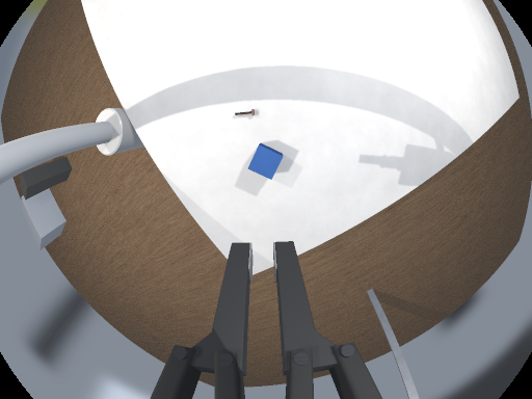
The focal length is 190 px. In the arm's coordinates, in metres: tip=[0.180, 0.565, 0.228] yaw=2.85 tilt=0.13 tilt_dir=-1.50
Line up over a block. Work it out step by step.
Block: at (265, 161)
Spot straight below the gripper: (268, 174)
Error right in the picture ≈ -0.004 m
Error up in the picture ≈ 0.019 m
Picture right, in the arm's axes = (cos(yaw), sin(yaw)) = (cos(2.85), sin(2.85)) = (-0.958, 0.287)
Picture up, in the arm's axes = (-sin(yaw), cos(yaw)) = (-0.287, -0.958)
Move = error right × picture right + error up × picture up = -0.004 × (-0.958, 0.287) + 0.019 × (-0.287, -0.958) = (-0.002, -0.019) m
Goal = tip + move = (0.180, 0.565) + (-0.002, -0.019) = (0.178, 0.546) m
Distance to move = √((-0.002)² + (-0.019)²) = 0.019 m
Lined up before moving (within 0.02 m)? 0.019 < 0.02, so yes
